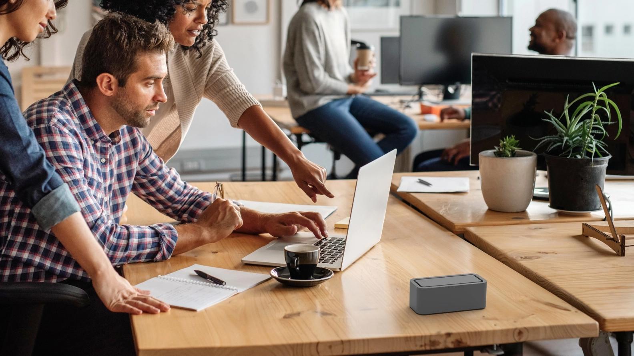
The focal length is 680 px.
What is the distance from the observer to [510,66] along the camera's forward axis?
202 cm

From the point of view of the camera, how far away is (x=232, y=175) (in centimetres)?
607

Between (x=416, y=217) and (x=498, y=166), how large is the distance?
0.26 meters

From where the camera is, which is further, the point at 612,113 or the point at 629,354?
the point at 612,113

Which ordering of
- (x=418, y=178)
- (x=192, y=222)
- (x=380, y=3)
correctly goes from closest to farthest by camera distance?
1. (x=192, y=222)
2. (x=418, y=178)
3. (x=380, y=3)

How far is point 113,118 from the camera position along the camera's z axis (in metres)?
1.55

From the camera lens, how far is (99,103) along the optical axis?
1.54 metres

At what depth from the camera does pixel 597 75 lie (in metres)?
1.91

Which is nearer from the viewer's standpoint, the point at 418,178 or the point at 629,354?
the point at 629,354

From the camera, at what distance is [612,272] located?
132 centimetres

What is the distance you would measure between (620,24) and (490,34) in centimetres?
90

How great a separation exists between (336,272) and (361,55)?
8.93ft

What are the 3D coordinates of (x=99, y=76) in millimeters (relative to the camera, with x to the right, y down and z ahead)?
(-487, -228, 1512)

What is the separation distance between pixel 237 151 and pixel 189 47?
13.8 feet

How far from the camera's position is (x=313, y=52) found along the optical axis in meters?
3.73

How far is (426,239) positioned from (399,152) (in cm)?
235

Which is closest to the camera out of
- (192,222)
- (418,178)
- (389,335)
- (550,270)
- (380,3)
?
(389,335)

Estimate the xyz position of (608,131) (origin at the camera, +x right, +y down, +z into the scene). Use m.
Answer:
(0.83, -0.13, 1.92)

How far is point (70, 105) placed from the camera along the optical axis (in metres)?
1.50

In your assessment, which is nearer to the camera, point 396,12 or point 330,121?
point 330,121

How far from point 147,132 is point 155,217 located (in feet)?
1.26

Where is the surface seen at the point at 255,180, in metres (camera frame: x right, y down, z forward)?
(-0.54, 0.02, 6.04)

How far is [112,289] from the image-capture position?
1219 millimetres
